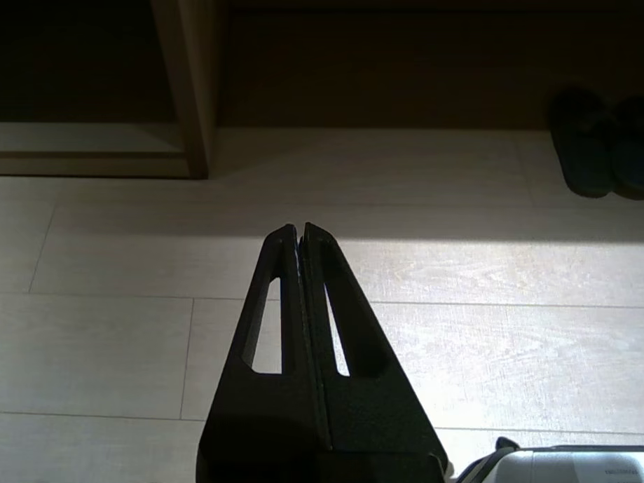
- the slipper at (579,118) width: 10 centimeters.
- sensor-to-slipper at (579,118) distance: 89 centimeters.
